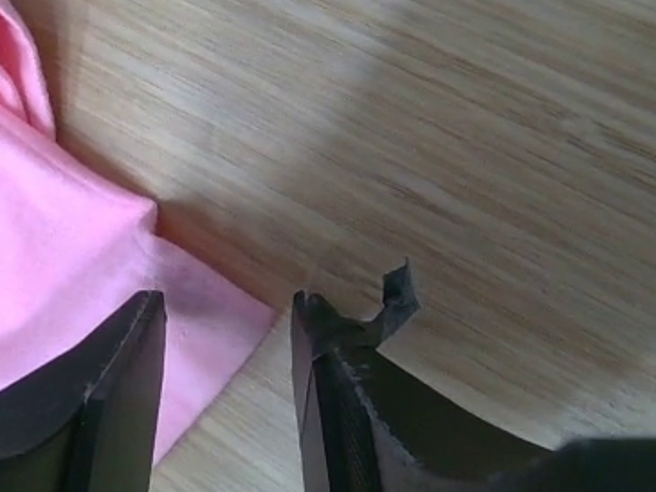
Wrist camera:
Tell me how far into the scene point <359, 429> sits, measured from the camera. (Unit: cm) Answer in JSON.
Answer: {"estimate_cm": 8.4}
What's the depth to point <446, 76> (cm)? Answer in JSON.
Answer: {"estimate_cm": 12.6}
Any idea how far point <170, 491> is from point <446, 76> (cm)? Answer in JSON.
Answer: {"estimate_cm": 13.1}
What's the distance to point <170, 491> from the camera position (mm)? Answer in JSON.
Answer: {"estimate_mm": 189}
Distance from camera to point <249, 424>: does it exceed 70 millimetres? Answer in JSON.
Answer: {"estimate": true}
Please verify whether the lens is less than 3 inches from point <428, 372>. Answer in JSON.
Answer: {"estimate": false}
